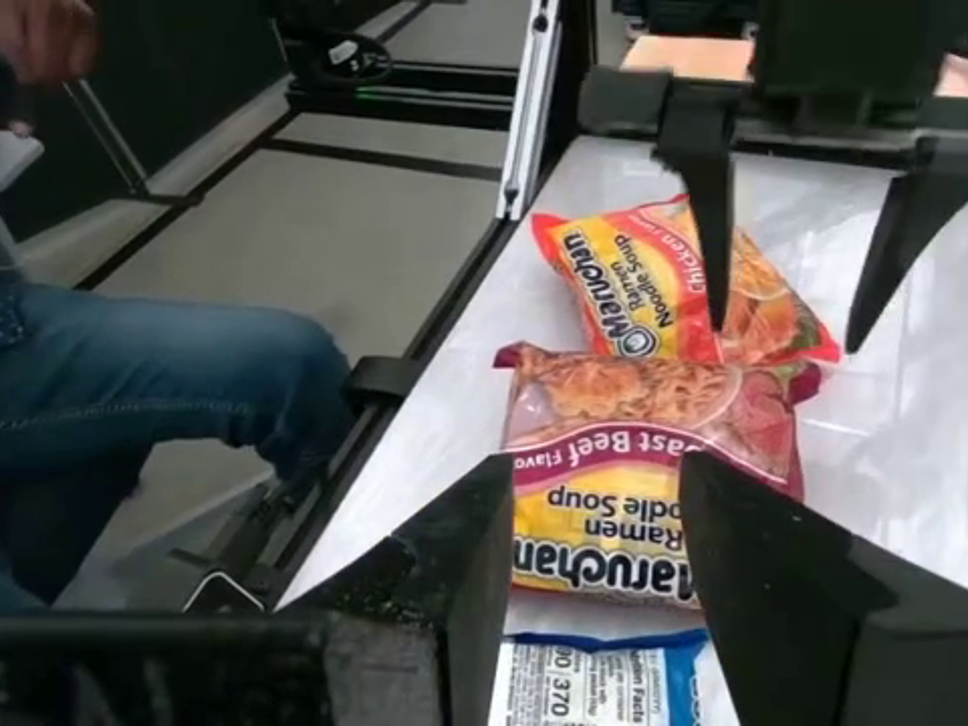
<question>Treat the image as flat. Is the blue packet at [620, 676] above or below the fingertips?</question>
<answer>below</answer>
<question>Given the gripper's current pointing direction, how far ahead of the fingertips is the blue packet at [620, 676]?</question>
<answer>approx. 73 mm</answer>
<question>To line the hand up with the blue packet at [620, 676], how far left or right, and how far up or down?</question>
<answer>19 mm to the right, 119 mm down</answer>
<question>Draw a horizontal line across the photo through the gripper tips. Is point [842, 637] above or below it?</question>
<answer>below</answer>
